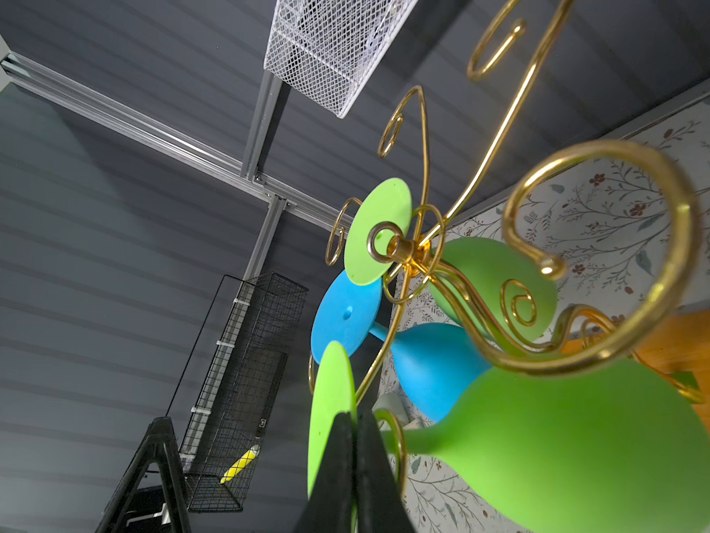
Out of the point at 132,326 and the point at 473,17, which one is the farther away?
(A) the point at 132,326 (B) the point at 473,17
(A) the point at 132,326
In this picture, how far from the camera is the point at 202,148?
(A) 28 cm (B) 70 cm (C) 44 cm
(B) 70 cm
Guess how far the point at 163,299 is from the lens.
(A) 15 cm (B) 63 cm (C) 31 cm
(B) 63 cm
Roughly how far is the point at 582,98 from the point at 163,299 in the actual scene?
(A) 18 cm (B) 81 cm (C) 39 cm (D) 9 cm
(B) 81 cm
Could you figure out which of the point at 282,37 and the point at 582,98 is farther away?
(A) the point at 282,37 (B) the point at 582,98
(B) the point at 582,98
Not the pixel distance, the real one: how far is the point at 282,37 from the point at 613,123?
(A) 31 cm (B) 73 cm (C) 48 cm (D) 21 cm
(C) 48 cm
Now find how far the point at 132,326 is from the point at 473,17.
(A) 37 cm (B) 75 cm (C) 152 cm
(B) 75 cm
